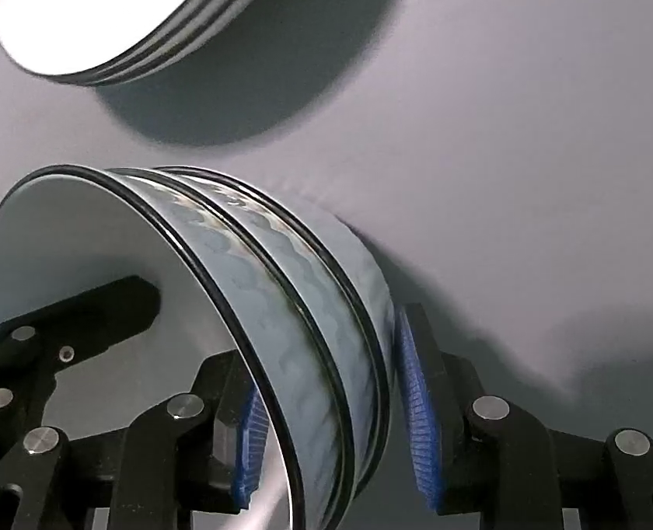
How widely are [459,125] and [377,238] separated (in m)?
0.044

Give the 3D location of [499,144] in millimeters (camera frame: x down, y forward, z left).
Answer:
(-35, 133, -51)

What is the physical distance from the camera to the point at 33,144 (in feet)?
0.714

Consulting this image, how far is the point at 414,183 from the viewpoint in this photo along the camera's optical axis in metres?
0.146

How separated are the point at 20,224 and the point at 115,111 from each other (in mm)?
93

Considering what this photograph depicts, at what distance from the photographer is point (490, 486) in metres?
0.067

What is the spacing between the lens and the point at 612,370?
0.132 m

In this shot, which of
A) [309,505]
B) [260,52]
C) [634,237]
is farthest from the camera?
[260,52]

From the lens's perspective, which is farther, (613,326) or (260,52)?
(260,52)

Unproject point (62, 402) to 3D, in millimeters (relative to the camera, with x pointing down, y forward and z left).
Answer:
(48, 137, 86)

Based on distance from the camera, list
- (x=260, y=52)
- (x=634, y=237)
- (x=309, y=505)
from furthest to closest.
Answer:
(x=260, y=52), (x=634, y=237), (x=309, y=505)

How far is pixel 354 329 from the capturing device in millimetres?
108

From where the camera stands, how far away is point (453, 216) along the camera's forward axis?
143 millimetres

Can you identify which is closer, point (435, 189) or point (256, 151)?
point (435, 189)

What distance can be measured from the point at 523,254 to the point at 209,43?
0.133 meters

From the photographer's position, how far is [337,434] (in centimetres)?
9.6

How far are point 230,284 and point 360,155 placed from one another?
82 millimetres

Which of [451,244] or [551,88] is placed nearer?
[551,88]

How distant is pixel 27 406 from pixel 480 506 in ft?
0.341

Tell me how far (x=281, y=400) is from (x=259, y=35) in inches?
5.04

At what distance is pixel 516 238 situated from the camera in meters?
0.137

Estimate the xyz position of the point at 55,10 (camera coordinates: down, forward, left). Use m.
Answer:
(-0.103, 0.158, 0.116)

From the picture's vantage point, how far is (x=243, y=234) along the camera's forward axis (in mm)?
95
